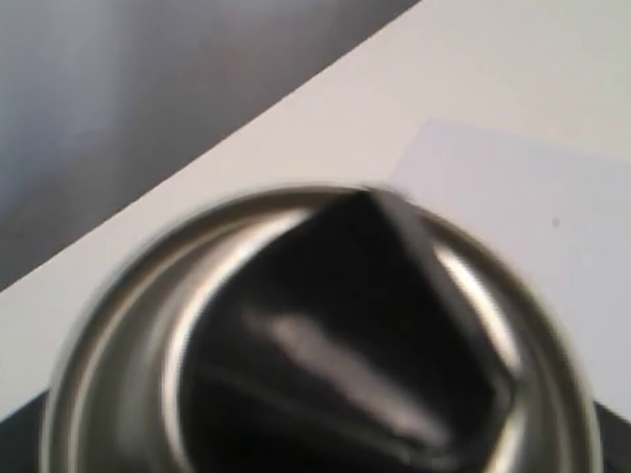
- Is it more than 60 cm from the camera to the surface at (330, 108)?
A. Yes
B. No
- B
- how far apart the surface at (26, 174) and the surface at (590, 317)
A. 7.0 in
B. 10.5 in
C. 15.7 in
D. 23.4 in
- C
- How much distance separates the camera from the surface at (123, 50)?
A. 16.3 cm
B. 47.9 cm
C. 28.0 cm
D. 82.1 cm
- B
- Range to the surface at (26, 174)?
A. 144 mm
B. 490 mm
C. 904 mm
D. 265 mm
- B
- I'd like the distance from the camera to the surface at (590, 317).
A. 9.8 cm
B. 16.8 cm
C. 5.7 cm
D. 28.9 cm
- D
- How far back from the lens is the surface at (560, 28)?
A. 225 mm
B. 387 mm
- B
